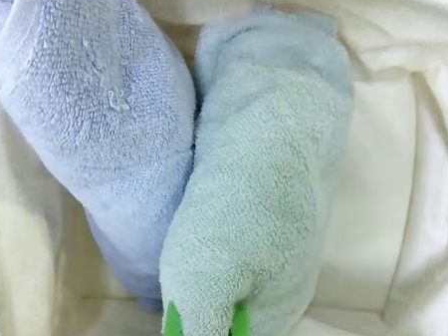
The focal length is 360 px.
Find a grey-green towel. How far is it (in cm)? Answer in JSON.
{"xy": [265, 210], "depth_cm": 13.6}
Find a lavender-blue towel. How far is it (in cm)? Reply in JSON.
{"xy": [102, 120], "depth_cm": 13.4}
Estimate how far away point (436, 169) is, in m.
0.226
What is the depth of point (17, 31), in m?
0.091
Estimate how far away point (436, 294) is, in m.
0.211
